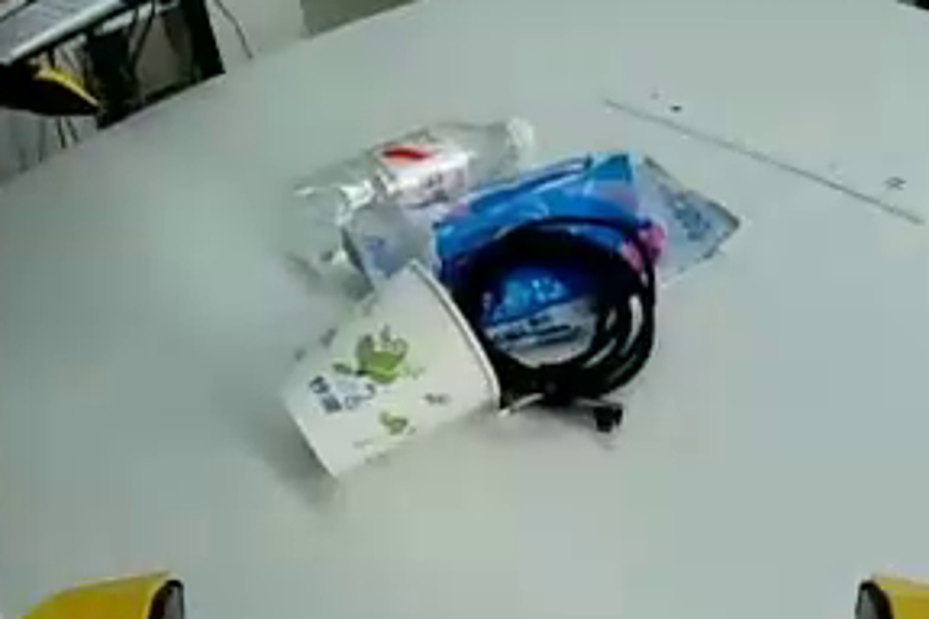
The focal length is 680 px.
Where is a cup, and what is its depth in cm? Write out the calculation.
Position in the image: (398, 372)
Opposite edges: (305, 432), (466, 325)
Apparent size = √((466 − 305)² + (432 − 325)²) = 193 px
Actual size ≈ 8.0 cm
Depth = focal length × actual size / apparent size = 680 × 8.0 / 193 = 28.2 cm
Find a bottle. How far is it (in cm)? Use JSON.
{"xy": [437, 162], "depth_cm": 42.0}
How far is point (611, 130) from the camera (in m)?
0.54
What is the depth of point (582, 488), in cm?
28.3
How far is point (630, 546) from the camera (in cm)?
25.8
